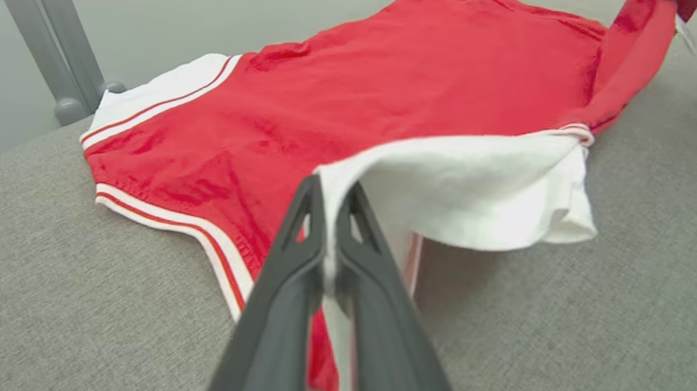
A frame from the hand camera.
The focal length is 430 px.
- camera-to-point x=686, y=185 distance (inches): 11.1
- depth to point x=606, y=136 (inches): 12.2
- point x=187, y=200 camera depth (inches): 10.0
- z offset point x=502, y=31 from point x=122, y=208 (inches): 6.5
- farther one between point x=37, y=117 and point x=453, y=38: point x=37, y=117
